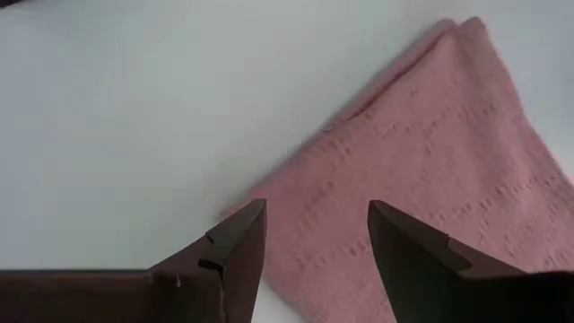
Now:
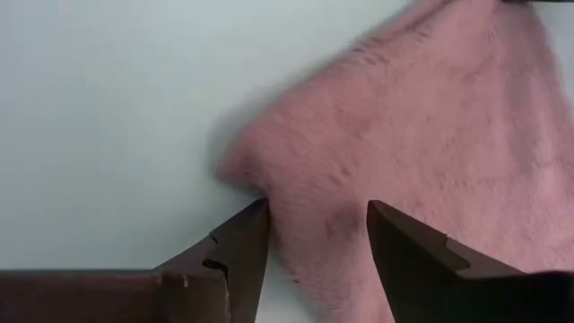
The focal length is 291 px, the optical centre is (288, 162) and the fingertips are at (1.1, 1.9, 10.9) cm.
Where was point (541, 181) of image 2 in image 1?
[515, 203]
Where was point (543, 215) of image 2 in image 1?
[523, 232]
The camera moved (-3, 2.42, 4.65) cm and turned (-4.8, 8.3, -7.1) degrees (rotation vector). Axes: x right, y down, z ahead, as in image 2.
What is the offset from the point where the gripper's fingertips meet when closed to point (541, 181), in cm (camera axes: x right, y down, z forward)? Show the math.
Match in image 1: (515, 203)
Lens distortion: small
With the camera's turn undone = (515, 203) rotated by (4.8, -8.3, 7.1) degrees = (447, 198)
Shift in x = 447 - 541 = -94 px
Pixels from centre = 447 - 288 = 159 px
Depth = (focal length * move right - pixels from centre * move ahead) / shift = (291 * (-3) - 159 * 4.65) / (-94) = (-873 - 739.35) / (-94) = -1612.35 / (-94) = 17.2 cm
Right of the camera ≈ 15.2 cm
Down from the camera ≈ 1.1 cm
Offset = (right, down, depth) - fingertips = (15.2, 1.1, 17.2) - (1.1, 1.9, 10.9) = (14.1, -0.8, 6.3) cm
Would closing now pinch that exact spot? no
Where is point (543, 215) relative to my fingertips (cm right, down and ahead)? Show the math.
Match in image 1: (523, 232)
Lens distortion: small
With the camera's turn undone = (523, 232) rotated by (4.8, -8.3, 7.1) degrees = (449, 224)
Shift in x = 449 - 543 = -94 px
Pixels from centre = 449 - 288 = 161 px
Depth = (focal length * move right - pixels from centre * move ahead) / shift = (291 * (-3) - 161 * 4.65) / (-94) = (-873 - 748.65) / (-94) = -1621.65 / (-94) = 17.3 cm
Right of the camera ≈ 15.4 cm
Down from the camera ≈ 3.2 cm
Offset = (right, down, depth) - fingertips = (15.4, 3.2, 17.3) - (1.1, 1.9, 10.9) = (14.3, 1.3, 6.4) cm
Would closing now pinch that exact spot? no
